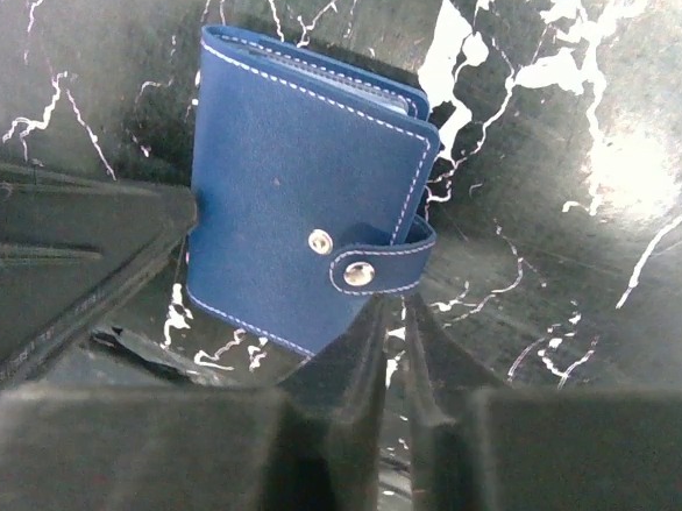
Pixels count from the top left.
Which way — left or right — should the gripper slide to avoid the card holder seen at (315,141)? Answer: right
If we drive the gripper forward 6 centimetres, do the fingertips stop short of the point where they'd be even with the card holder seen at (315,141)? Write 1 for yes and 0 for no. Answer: 0
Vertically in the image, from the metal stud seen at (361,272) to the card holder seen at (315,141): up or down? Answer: up
